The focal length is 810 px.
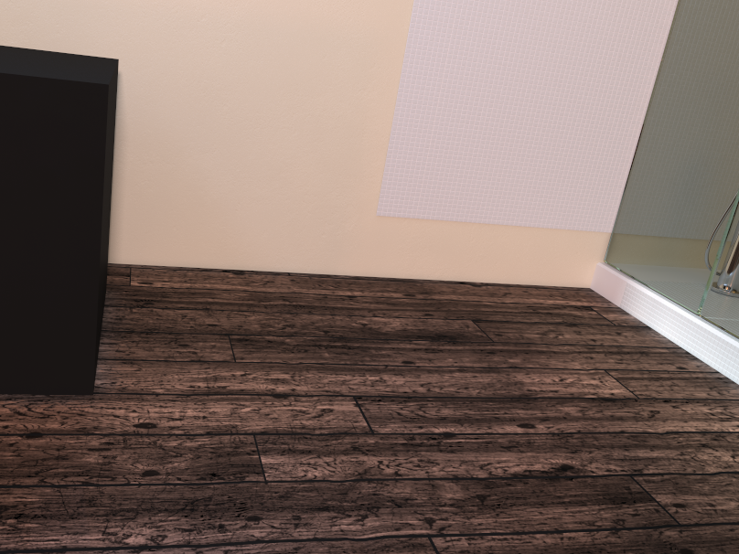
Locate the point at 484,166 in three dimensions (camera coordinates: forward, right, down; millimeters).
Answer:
(3264, 460, -442)

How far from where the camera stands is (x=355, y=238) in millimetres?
3240

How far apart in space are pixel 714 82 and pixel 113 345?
2.28 meters

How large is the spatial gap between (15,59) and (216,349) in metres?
0.95

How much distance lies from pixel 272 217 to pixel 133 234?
520 millimetres

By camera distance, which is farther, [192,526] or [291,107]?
[291,107]

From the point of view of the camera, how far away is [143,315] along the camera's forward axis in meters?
2.57

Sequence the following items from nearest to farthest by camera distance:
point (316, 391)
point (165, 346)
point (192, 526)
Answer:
point (192, 526), point (316, 391), point (165, 346)

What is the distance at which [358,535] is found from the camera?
1.63 meters

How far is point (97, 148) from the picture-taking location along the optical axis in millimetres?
1798

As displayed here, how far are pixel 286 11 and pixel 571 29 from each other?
111cm

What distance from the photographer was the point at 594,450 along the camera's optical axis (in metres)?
2.13

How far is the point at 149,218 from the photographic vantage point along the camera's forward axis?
300 centimetres

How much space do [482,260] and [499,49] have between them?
856 millimetres

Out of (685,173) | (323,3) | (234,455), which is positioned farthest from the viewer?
(685,173)

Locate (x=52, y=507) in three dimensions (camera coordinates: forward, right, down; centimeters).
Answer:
(157, -62, 45)

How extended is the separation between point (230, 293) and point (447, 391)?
943mm

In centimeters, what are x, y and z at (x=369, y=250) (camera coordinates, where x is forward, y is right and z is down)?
(328, 0, -11)

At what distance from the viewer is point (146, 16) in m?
2.76

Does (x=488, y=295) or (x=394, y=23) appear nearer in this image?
(x=394, y=23)

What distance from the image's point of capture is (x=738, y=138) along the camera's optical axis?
2838 millimetres

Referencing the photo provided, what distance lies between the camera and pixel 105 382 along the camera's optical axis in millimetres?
2098

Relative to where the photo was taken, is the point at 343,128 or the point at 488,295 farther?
the point at 488,295
